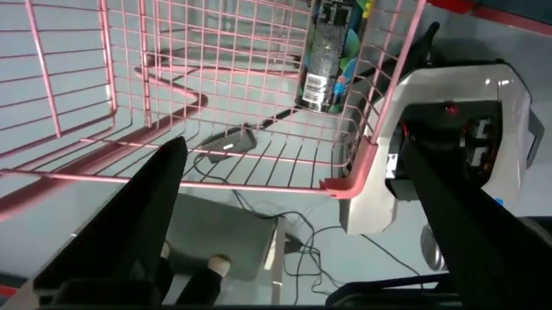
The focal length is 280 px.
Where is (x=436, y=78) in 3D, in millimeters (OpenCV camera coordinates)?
(425, -214, 741)

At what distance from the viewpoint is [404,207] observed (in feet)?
3.858

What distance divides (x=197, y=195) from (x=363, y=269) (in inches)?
35.69

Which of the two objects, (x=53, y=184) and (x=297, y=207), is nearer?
(x=53, y=184)

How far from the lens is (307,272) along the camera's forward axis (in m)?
1.471

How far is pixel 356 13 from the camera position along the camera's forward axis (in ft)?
0.999

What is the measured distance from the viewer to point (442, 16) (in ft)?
2.576

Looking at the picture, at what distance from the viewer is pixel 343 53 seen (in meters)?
0.328

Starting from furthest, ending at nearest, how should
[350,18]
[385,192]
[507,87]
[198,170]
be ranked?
[198,170] > [385,192] > [507,87] > [350,18]

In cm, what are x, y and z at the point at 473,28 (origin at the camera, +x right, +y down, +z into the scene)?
(55.8, -37.2, 79.3)

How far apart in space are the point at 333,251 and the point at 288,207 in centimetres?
33.9

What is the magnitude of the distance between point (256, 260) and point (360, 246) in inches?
20.28

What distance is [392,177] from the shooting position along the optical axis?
3.024 ft

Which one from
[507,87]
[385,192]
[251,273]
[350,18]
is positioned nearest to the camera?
[350,18]

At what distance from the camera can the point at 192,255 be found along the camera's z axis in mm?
1436

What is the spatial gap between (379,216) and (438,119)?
1.271 ft

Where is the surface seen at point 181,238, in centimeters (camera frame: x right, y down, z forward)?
(-46.4, 38.6, 138.0)

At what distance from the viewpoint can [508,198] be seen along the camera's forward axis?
35.89 inches

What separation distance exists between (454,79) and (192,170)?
975 mm

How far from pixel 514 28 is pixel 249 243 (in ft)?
4.116

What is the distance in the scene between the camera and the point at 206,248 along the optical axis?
1.404m

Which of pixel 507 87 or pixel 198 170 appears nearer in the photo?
pixel 507 87

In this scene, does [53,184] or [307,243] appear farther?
[307,243]
